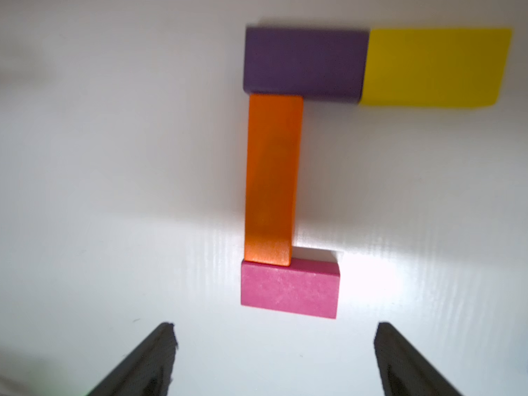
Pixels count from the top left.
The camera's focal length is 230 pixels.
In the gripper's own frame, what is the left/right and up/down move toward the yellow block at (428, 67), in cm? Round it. The alignment correction needed for the yellow block at (428, 67) in the gripper's frame is 7 cm to the right and 9 cm up.
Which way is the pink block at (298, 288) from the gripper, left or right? Relative to the gripper, the pink block at (298, 288) is on the right.
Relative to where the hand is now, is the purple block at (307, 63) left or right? To bring the tool in line with the purple block at (307, 63), nudge it right.
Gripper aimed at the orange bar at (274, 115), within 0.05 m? no
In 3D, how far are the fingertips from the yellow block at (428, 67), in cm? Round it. The distance separating the yellow block at (428, 67) from the fingertips is 14 cm.
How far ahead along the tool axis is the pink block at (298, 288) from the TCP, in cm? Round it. The fingertips would draw level with the pink block at (298, 288) after a forward move of 4 cm.
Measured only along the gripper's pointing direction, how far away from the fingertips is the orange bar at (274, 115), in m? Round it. Only counting the approach direction, the orange bar at (274, 115) is forward of the fingertip plane by 0.07 m.
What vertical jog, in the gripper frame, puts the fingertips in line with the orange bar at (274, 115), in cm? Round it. The up/down move of the end effector in its own frame that lines it up with the orange bar at (274, 115) is 7 cm up.
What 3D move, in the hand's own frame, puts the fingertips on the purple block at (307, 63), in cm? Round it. The fingertips will meet the purple block at (307, 63) after a gripper-frame move of 2 cm to the right, 10 cm up and 7 cm forward.
